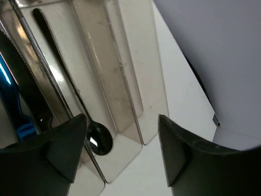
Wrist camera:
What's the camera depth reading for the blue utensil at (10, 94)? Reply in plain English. That's 16.6 cm.
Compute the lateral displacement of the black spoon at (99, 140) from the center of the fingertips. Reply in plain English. My estimate is 3.9 cm left.
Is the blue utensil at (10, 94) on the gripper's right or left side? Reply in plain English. Left, as far as I can tell.
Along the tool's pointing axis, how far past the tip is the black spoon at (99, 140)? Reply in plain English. Roughly 2.7 cm.
